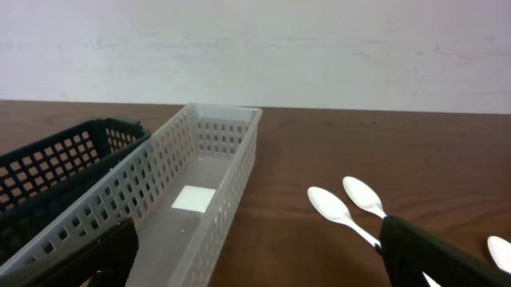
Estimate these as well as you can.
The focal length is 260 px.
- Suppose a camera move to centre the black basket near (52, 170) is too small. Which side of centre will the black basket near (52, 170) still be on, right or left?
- Left.
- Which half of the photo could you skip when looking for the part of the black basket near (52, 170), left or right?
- Right.
